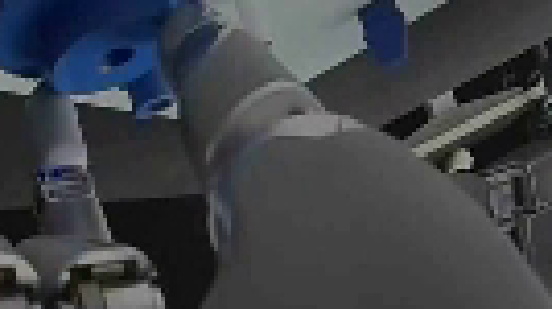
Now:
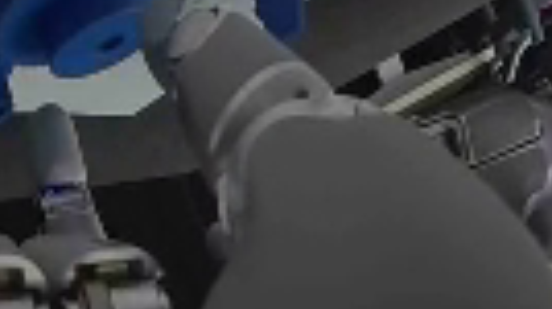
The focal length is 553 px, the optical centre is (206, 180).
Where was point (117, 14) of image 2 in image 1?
moved
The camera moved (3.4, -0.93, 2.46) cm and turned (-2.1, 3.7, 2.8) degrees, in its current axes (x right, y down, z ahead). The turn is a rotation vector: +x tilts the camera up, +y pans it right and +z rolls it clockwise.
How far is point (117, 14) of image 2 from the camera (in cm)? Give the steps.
Same point in image 1: it moved, so can't triangulate
Depth: about 14.4 cm
